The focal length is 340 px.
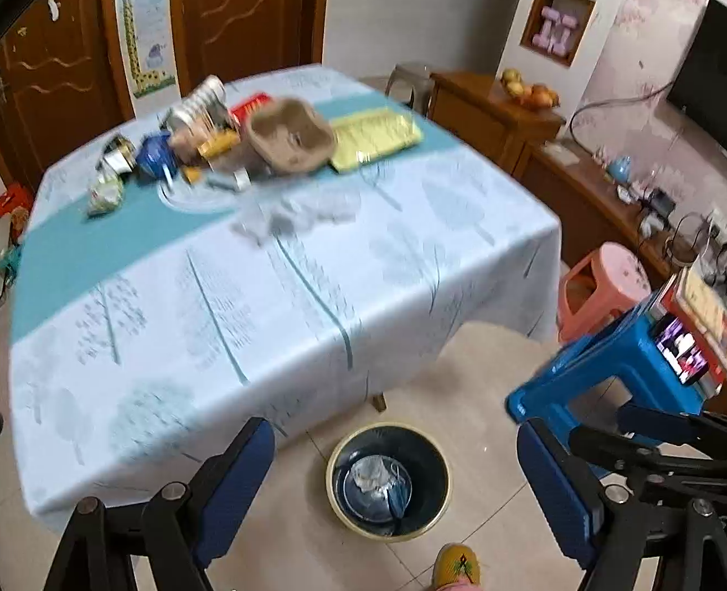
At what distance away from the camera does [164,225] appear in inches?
13.09

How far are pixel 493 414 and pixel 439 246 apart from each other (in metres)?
0.750

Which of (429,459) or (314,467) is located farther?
(314,467)

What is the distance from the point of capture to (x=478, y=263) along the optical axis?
12.70 inches

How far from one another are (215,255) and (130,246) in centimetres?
11.9

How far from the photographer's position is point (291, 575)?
607mm

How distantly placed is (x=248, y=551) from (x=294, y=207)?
79.9 cm

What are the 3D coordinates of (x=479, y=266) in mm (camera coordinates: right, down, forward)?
(113, -30, 323)

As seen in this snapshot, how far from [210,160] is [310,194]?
0.463 ft

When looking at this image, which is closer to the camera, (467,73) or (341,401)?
(341,401)

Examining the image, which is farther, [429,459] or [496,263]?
[429,459]

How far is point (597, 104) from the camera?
110.7 cm

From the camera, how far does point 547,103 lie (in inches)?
42.40

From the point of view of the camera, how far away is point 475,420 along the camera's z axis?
34.72 inches

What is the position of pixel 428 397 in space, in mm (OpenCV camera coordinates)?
(181, 288, 919)

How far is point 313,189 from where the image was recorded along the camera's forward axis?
371 mm

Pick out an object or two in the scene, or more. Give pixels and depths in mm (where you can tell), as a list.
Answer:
- bin (338, 502)
- table (294, 311): 276 mm

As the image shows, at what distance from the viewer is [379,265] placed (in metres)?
0.309
